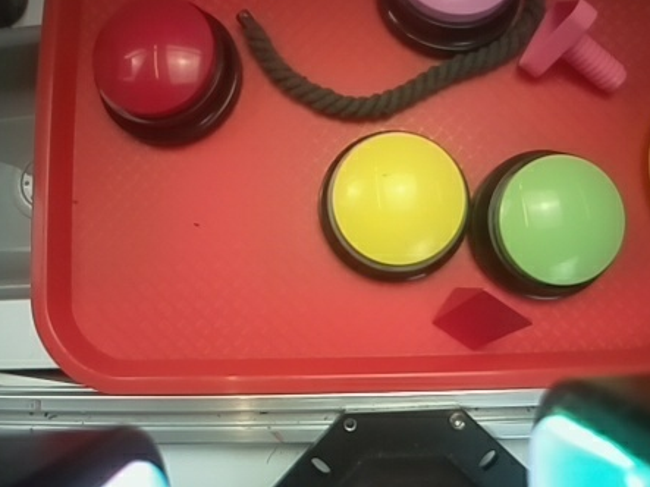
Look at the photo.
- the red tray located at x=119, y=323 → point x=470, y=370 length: 213mm
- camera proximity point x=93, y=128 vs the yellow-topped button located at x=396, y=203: The yellow-topped button located at x=396, y=203
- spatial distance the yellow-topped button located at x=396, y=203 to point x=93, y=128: 197mm
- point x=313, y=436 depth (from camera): 280mm
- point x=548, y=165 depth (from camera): 256mm
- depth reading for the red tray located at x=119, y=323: 298mm
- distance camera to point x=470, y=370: 272mm
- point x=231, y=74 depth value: 294mm
